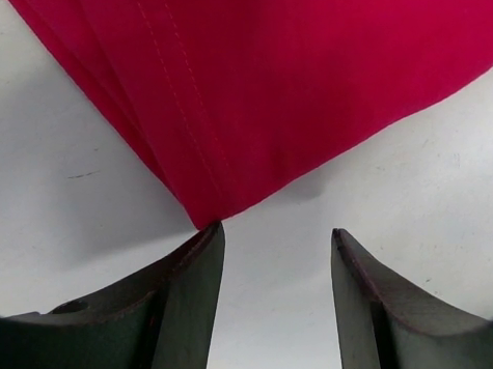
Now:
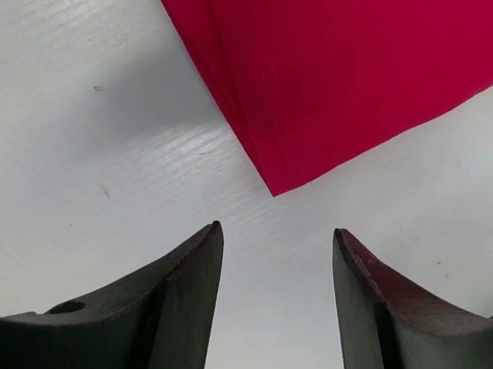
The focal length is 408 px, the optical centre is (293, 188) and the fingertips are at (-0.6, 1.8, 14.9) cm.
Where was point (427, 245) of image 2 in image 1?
[414, 262]
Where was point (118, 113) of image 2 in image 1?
out of view
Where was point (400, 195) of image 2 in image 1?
[381, 207]
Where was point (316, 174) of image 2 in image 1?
[260, 197]
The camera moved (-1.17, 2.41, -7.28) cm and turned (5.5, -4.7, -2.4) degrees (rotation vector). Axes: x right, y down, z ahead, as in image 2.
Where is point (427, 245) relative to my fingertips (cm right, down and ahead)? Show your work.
Match in image 1: (414, 262)
Lens distortion: small
With the camera's turn undone = (414, 262) rotated by (-5.5, 4.7, 2.4) degrees = (451, 312)
Disparity in y = 312 - 245 = 67 px
Pixels from centre = 312 - 188 = 124 px
Depth = (focal length * move down - pixels from centre * move ahead) / disparity = (408 * 2.41 - 124 * (-7.28)) / 67 = (983.28 - (-902.72)) / 67 = 1886 / 67 = 28.1 cm
Right of the camera = (x - centre x) * depth / focal length = (427 - 293) * 28.1 / 408 = 9.2 cm
Down from the camera = (y - centre y) * depth / focal length = (245 - 188) * 28.1 / 408 = 3.9 cm
From the fingertips = (right, down, depth) - fingertips = (9.2, 3.9, 28.1) - (-0.6, 1.8, 14.9) = (9.8, 2.1, 13.2) cm
If I closed now, would that point be between the fingertips? no
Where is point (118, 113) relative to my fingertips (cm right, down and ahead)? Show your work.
Match in image 1: out of view, so can't triangulate
Depth ≈ 18.8 cm
Right of the camera = (x - centre x) * depth / focal length = (118 - 293) * 18.8 / 408 = -8.1 cm
Down from the camera = (y - centre y) * depth / focal length = (113 - 188) * 18.8 / 408 = -3.5 cm
From the fingertips = (right, down, depth) - fingertips = (-8.1, -3.5, 18.8) - (-0.6, 1.8, 14.9) = (-7.5, -5.3, 3.9) cm
If I closed now, would that point be between the fingertips? no
